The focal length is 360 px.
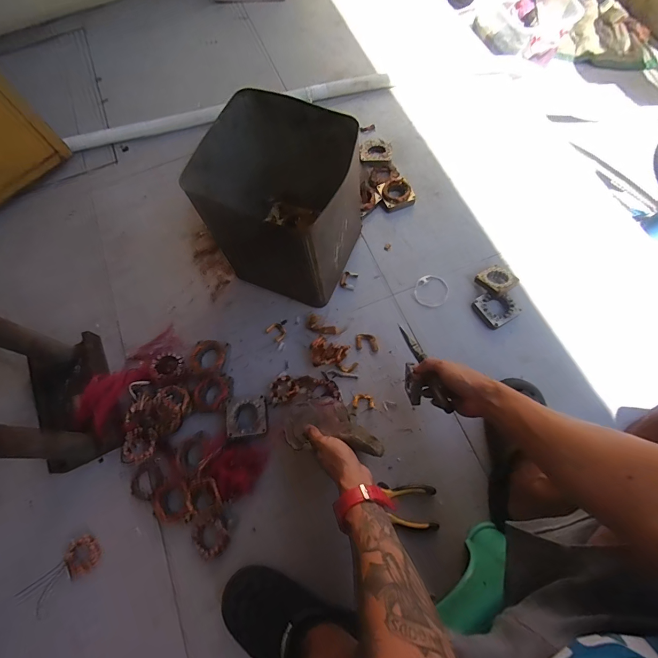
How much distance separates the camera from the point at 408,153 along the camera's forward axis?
96.3 cm

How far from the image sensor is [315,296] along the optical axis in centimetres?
76.0

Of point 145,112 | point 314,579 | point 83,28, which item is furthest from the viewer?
point 83,28

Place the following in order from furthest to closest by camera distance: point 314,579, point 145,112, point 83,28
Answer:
point 83,28 → point 145,112 → point 314,579

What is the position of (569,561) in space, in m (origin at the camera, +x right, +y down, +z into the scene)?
(0.275, 0.267, 0.418)

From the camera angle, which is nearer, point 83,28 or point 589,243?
point 589,243

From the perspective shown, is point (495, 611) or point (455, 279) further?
point (455, 279)

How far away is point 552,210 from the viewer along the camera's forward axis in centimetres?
105.5

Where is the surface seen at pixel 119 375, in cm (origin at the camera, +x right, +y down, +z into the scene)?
(-42.8, 9.6, 74.6)

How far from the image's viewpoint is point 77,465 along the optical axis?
2.315ft

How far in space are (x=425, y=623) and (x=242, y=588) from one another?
35.9 centimetres

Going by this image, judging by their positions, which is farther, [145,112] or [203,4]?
[203,4]

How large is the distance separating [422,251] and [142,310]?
0.664 metres

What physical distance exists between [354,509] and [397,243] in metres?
0.611

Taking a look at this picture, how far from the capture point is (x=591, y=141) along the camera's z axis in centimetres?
116.5

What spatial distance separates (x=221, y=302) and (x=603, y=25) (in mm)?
1766

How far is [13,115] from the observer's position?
2.738 feet

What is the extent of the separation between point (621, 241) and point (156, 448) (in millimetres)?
1175

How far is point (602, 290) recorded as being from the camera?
101.2 cm

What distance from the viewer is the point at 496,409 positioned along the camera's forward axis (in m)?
0.479

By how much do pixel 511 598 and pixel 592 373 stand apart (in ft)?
2.785

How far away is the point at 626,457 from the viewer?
335 mm

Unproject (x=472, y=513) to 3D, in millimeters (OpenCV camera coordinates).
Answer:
(258, 332, 656)
